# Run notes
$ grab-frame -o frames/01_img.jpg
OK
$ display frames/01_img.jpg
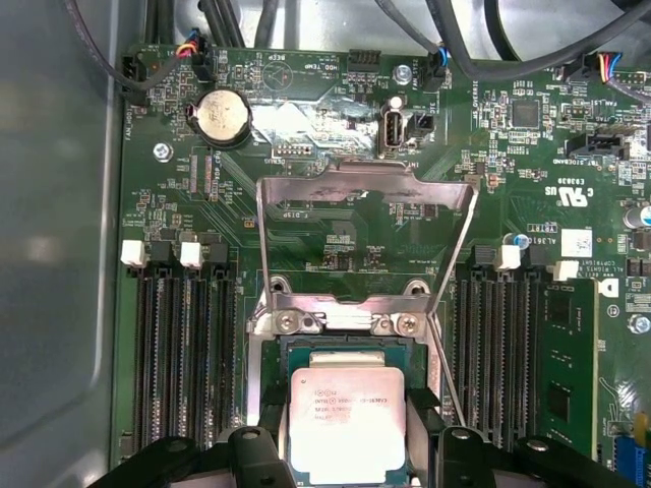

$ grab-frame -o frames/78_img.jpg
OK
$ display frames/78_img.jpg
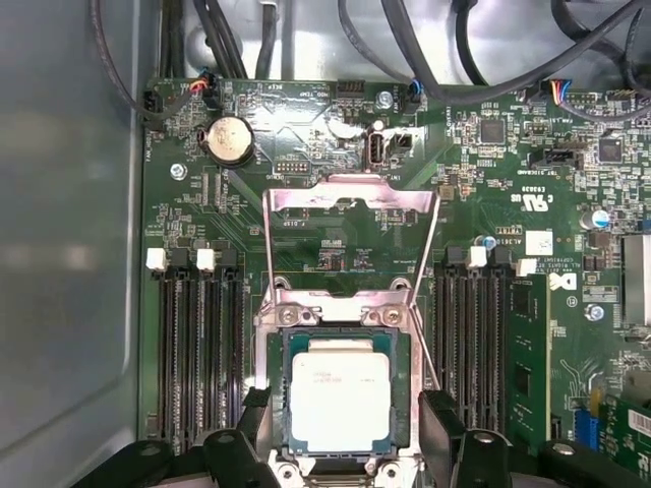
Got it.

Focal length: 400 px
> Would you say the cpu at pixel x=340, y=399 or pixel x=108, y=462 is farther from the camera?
the cpu at pixel x=340, y=399
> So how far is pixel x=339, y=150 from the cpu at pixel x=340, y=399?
about 11.4 centimetres
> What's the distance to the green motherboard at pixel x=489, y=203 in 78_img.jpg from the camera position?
about 19.0 centimetres
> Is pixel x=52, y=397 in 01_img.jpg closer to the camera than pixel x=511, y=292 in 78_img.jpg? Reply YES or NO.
YES
